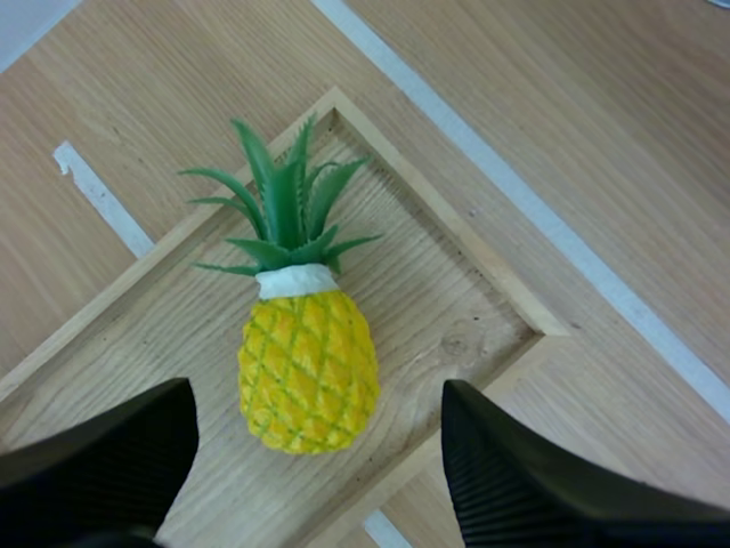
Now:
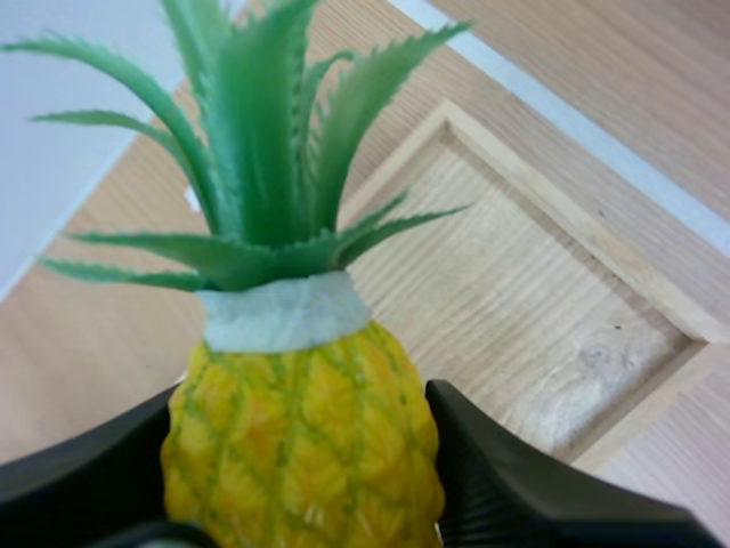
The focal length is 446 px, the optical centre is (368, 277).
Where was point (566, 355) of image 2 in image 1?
[430, 342]
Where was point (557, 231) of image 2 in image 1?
[430, 226]
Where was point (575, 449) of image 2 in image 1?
[431, 428]
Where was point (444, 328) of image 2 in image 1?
hidden
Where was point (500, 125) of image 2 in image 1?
[388, 120]
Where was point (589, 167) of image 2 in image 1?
[464, 169]
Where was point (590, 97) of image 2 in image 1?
[470, 105]
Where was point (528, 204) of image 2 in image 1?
[406, 199]
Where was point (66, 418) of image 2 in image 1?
out of view
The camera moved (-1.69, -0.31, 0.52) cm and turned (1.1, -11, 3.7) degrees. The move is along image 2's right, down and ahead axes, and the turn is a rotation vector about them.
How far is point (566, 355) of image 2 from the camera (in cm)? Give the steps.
Match in image 1: (430, 342)
Lens distortion: small
Without the rotation = (430, 342) rotated by (-1.1, 11, -3.7) degrees = (526, 347)
Disparity in x = 526 - 566 = -40 px
Pixels from centre = 526 - 368 = 158 px
Depth = (focal length * move right - pixels from centre * move ahead) / disparity = (446 * (-1.69) - 158 * 0.52) / (-40) = (-753.74 - 82.16) / (-40) = -835.9 / (-40) = 20.9 cm
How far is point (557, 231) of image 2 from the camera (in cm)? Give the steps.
Match in image 1: (430, 226)
Lens distortion: small
Without the rotation = (430, 226) rotated by (-1.1, 11, -3.7) degrees = (517, 226)
Disparity in x = 517 - 557 = -40 px
Pixels from centre = 517 - 368 = 149 px
Depth = (focal length * move right - pixels from centre * move ahead) / disparity = (446 * (-1.69) - 149 * 0.52) / (-40) = (-753.74 - 77.48) / (-40) = -831.22 / (-40) = 20.8 cm
